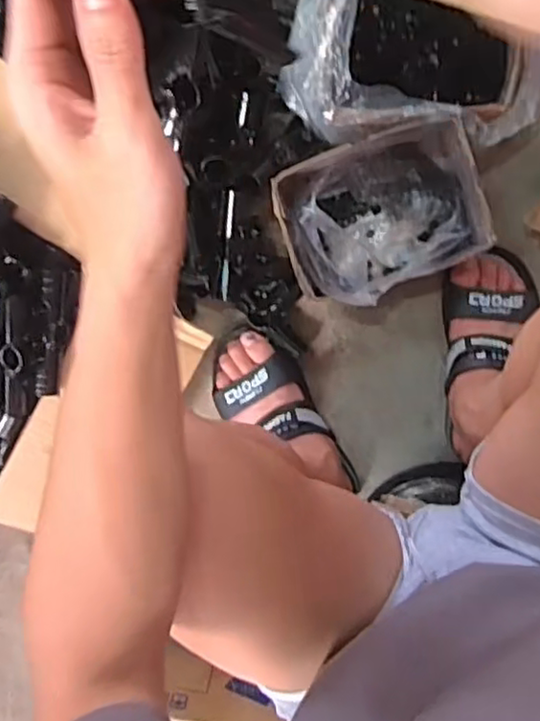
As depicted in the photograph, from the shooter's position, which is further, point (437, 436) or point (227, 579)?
point (437, 436)

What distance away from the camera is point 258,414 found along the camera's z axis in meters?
0.762

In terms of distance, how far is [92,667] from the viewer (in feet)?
1.134

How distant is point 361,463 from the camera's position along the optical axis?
0.830 metres

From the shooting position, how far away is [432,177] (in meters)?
0.736

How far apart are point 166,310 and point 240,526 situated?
0.156 m

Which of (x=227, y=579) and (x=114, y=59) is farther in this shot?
(x=227, y=579)

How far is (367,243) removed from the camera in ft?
2.561

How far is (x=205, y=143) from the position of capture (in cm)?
69.8

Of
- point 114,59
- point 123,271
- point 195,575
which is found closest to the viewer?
point 114,59

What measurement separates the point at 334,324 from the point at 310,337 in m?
0.032

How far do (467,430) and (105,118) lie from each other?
541mm

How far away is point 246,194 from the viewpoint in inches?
27.91

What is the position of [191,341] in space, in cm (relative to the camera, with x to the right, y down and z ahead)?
(-8.7, -2.0, 73.5)

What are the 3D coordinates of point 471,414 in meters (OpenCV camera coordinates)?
(0.209, 0.056, 0.688)

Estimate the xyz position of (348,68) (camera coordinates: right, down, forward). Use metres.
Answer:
(0.076, -0.283, 0.646)

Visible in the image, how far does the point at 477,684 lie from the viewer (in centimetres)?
33.9

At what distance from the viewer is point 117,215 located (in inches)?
11.23

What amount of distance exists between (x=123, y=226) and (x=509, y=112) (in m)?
0.531

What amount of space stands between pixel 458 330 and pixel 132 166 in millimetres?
547

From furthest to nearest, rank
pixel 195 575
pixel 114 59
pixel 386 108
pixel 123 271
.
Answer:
1. pixel 386 108
2. pixel 195 575
3. pixel 123 271
4. pixel 114 59

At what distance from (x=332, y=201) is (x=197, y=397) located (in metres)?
0.280

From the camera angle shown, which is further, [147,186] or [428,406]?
[428,406]
